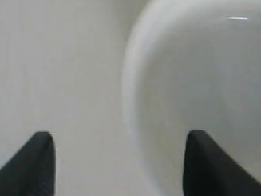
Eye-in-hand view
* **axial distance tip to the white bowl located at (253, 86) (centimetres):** 8.9
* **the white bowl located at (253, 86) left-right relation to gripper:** right
